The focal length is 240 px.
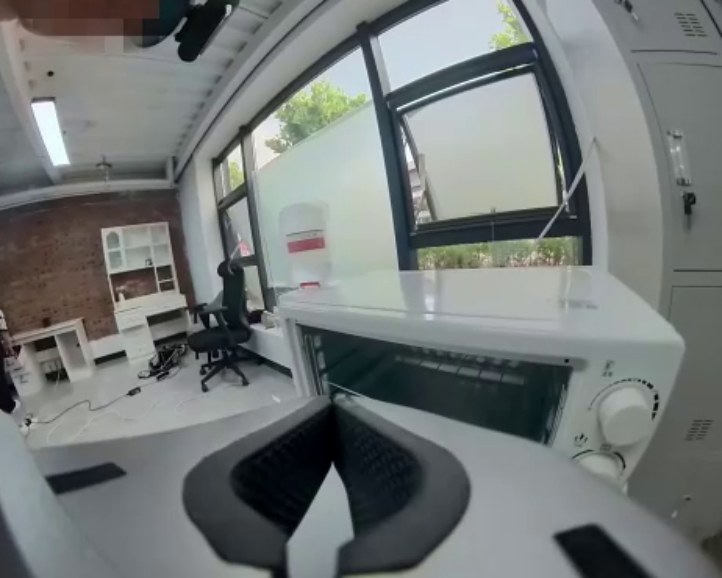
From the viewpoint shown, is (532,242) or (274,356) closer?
(532,242)

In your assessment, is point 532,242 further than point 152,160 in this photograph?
No

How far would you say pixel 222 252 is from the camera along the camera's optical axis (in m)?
3.008

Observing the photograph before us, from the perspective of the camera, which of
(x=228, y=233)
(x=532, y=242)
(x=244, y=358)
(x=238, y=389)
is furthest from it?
(x=228, y=233)

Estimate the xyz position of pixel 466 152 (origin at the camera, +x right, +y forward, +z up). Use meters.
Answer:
(0.620, 1.207, 0.774)

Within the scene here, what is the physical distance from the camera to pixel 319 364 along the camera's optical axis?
13.77 inches

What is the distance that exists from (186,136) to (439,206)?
132.34 inches

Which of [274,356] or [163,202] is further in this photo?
[163,202]

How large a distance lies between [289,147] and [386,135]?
1.101 m

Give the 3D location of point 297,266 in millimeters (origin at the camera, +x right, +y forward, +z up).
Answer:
(-333, 1216, 120)

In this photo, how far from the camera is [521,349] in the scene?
0.155 m

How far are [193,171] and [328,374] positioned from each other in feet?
12.107

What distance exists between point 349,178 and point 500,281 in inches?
61.89

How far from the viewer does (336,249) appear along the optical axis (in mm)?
1853

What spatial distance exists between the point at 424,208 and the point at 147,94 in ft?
9.406

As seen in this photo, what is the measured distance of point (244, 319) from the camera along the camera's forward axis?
6.859ft

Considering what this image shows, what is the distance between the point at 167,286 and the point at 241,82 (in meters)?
3.212

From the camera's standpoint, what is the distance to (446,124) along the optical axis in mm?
1199

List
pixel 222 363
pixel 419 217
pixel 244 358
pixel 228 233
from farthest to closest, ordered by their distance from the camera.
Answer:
pixel 228 233, pixel 244 358, pixel 222 363, pixel 419 217

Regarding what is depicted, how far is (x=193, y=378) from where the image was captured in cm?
201.9

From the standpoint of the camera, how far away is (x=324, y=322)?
284mm

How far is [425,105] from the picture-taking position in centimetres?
119.3

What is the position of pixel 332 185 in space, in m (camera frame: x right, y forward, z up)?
(-0.213, 1.731, 0.807)
